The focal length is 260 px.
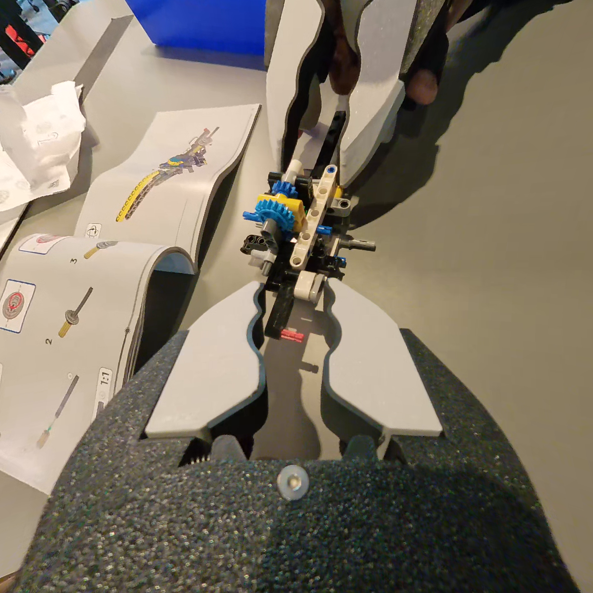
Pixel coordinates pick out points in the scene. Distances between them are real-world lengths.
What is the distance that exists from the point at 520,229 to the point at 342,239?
0.353 ft

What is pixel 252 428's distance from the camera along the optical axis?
73mm

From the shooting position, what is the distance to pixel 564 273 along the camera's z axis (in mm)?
149

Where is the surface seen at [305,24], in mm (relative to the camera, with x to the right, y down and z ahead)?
(5, -150, 150)

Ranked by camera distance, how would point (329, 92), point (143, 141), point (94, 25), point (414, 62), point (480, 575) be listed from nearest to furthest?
point (480, 575), point (414, 62), point (329, 92), point (143, 141), point (94, 25)

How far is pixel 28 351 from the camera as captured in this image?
6.86 inches

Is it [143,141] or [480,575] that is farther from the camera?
[143,141]

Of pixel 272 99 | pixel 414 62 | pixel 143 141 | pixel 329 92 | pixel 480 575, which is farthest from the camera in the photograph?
pixel 143 141

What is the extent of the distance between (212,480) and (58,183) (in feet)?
1.196

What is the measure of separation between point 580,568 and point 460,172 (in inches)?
8.45

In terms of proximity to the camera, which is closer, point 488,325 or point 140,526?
point 140,526

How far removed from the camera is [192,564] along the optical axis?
0.039 meters

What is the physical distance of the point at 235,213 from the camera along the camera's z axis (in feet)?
0.723

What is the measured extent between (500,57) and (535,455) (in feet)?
0.979

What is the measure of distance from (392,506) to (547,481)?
0.126 m

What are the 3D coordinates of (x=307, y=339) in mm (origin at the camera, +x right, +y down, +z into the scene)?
(7, 27, 165)

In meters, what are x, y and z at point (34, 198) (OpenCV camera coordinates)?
(-0.265, -0.099, 0.269)

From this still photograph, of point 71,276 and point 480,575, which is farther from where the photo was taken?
point 71,276

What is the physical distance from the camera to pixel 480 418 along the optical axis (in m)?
0.064

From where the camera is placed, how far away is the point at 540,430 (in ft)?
0.402

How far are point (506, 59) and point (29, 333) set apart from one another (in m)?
0.418

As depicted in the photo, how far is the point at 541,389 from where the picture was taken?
0.424ft

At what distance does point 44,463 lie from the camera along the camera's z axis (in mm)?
162
